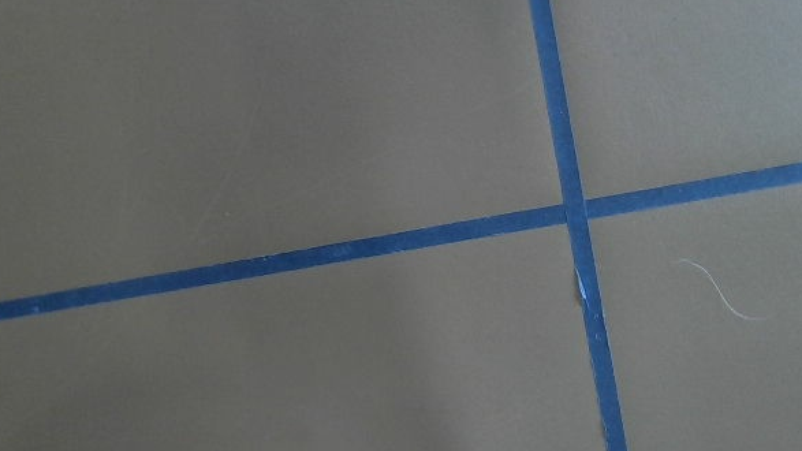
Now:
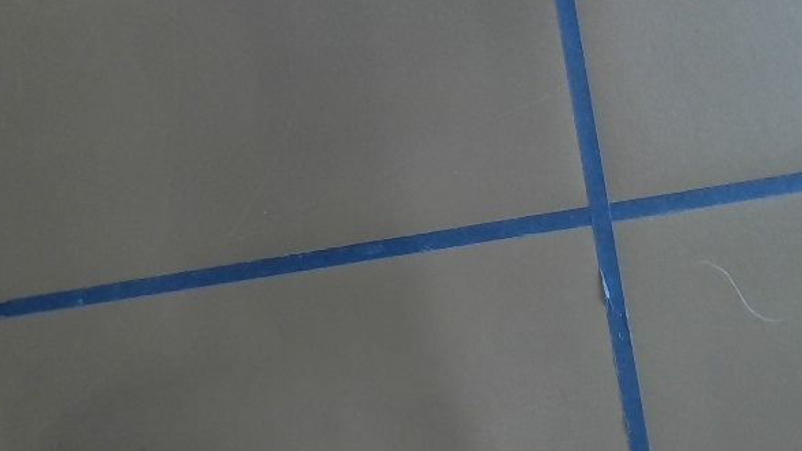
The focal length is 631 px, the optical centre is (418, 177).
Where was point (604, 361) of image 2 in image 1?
[581, 363]
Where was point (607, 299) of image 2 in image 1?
[583, 300]
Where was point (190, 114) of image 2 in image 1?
[147, 112]
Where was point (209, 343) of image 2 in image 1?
[172, 351]
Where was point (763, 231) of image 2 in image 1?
[743, 227]
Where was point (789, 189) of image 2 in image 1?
[770, 183]
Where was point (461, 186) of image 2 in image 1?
[431, 184]
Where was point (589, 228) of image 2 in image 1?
[564, 227]
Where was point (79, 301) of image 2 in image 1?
[35, 309]
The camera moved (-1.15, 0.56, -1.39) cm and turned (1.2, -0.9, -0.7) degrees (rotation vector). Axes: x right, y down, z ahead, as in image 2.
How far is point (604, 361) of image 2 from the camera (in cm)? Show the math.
Match in image 1: (581, 363)
Lens distortion: small
With the camera's turn undone = (581, 363) rotated by (-1.2, 0.9, 0.7) degrees = (590, 380)
Shift in y = 380 - 361 = 19 px
Pixels from centre = 380 - 177 = 203 px
Depth = (focal length · move down - pixels from centre · move ahead) / shift = (631 · 0.56 - 203 · (-1.39)) / 19 = (353.36 - (-282.17)) / 19 = 635.53 / 19 = 33.4 cm
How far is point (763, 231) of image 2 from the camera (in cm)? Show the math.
Match in image 1: (743, 227)
Lens distortion: small
With the camera's turn undone = (743, 227) rotated by (-1.2, 0.9, 0.7) degrees = (756, 245)
Shift in y = 245 - 231 = 14 px
Pixels from centre = 245 - 177 = 68 px
Depth = (focal length · move down - pixels from centre · move ahead) / shift = (631 · 0.56 - 68 · (-1.39)) / 14 = (353.36 - (-94.52)) / 14 = 447.88 / 14 = 32.0 cm
